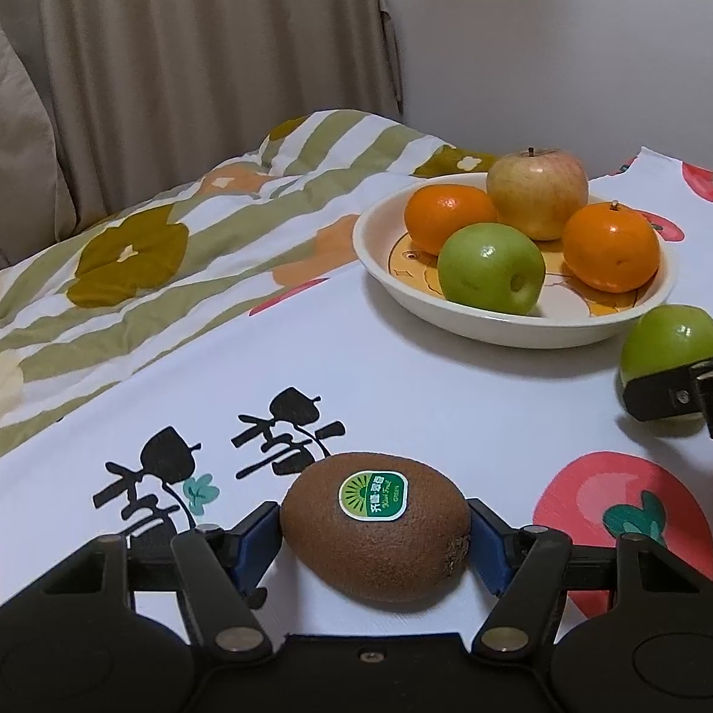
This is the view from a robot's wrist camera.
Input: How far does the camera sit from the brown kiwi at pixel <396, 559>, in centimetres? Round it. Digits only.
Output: 12
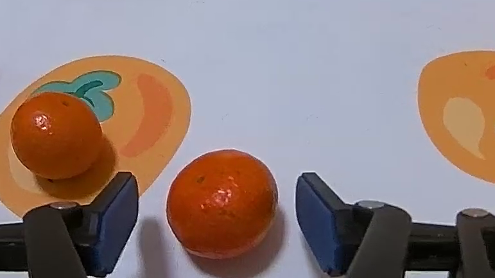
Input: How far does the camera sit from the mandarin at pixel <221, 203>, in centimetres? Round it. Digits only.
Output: 15
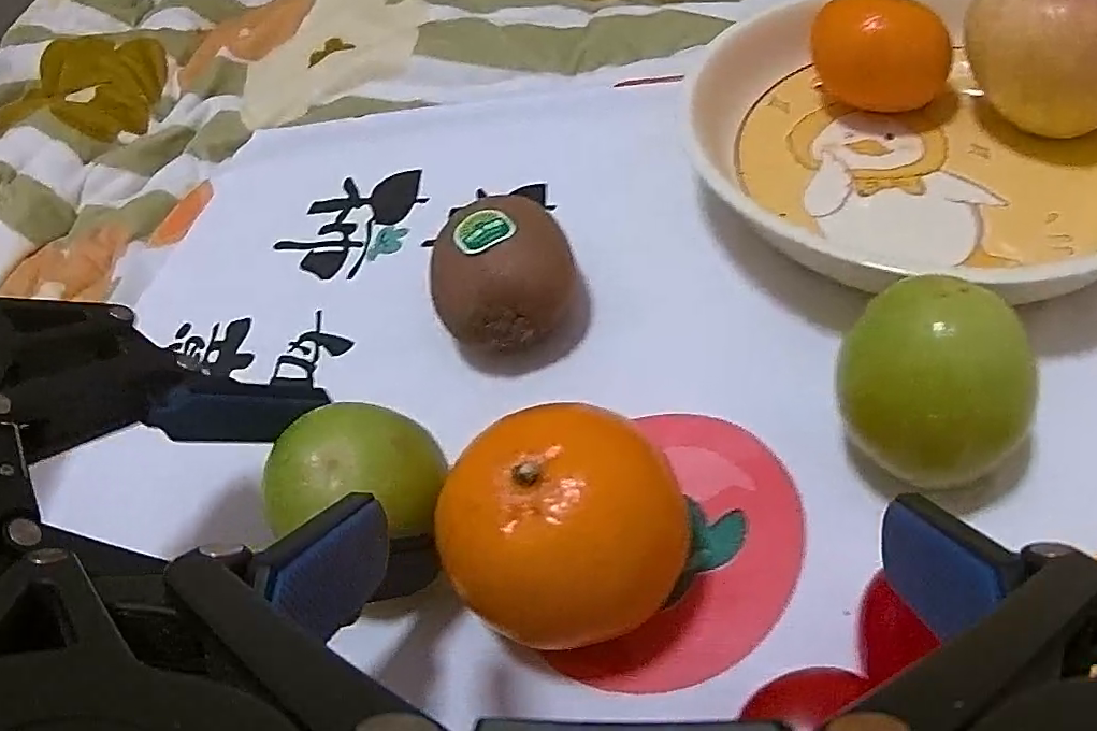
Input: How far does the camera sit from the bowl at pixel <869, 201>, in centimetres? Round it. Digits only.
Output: 28
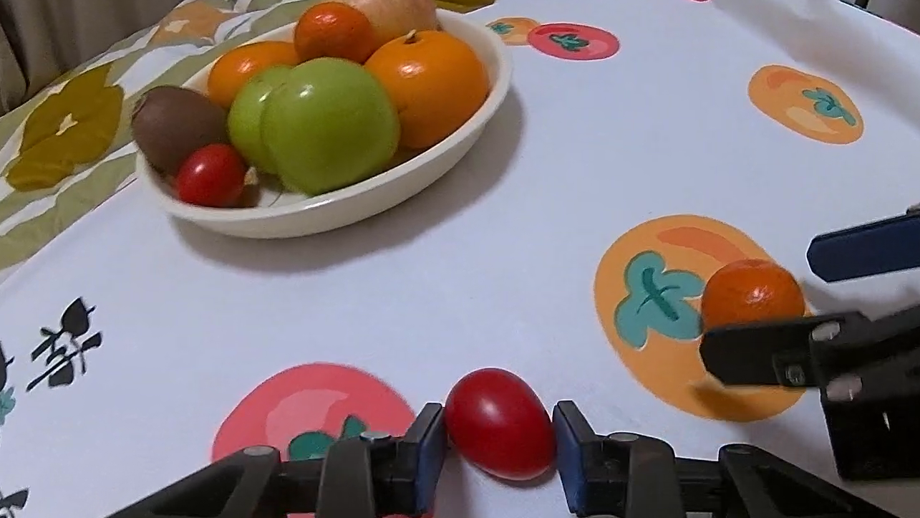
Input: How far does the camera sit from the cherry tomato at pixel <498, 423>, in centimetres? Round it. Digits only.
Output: 14
